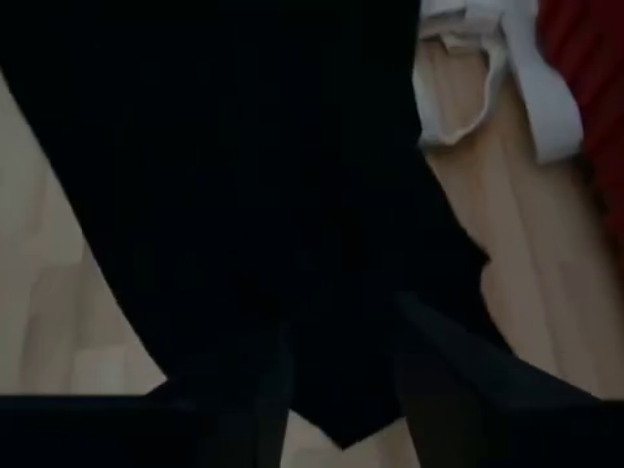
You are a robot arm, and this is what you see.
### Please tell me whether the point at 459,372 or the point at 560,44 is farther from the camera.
point at 560,44

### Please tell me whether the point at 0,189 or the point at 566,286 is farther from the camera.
point at 0,189

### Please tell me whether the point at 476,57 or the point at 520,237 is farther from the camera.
point at 476,57

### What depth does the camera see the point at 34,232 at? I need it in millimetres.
396

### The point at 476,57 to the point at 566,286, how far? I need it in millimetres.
231

